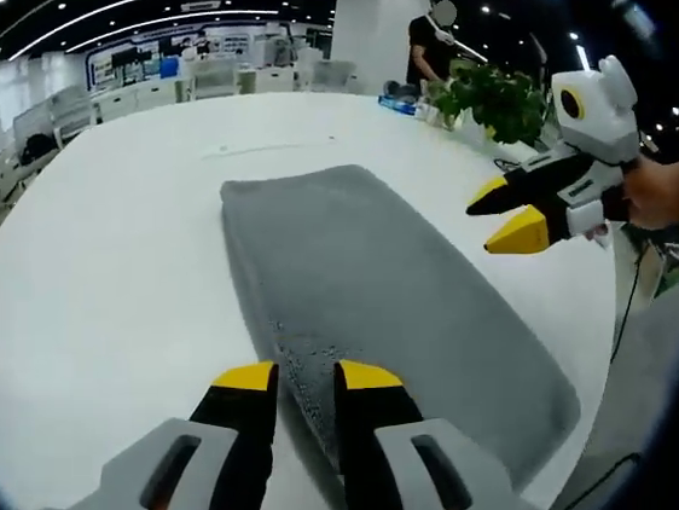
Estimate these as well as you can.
Query: Tell me how far into the scene the grey towel at (386,279) sits, measured from the camera. Measure in centimeters. No need to be exact. Leave out the unit.
Result: 19
Query: From the camera's point of view, is point (282,392) more than 20 cm away? Yes or no?
Result: No.
Query: Need the closer of the white table at (108,267) and the potted green plant at (497,98) to the camera.
Result: white table
Query: From the camera, how far is point (520,313), in centimeters? No need to be exact. Leave out the unit.
Result: 21
Query: Does the camera see point (149,196) at a greater distance than point (277,323)? Yes or no?
Result: Yes.
Query: Who's farther from the camera here, point (342,319) or point (334,140)?
Result: point (334,140)
Query: Let me know the depth of point (250,357). Measure in centimeters. No need to be exact. Leave out the unit.
Result: 14
Query: What is the Euclidean distance between the grey towel at (386,279) and the potted green plant at (497,98), in centimeters? No need to be exact. Leave out the unit.
Result: 70
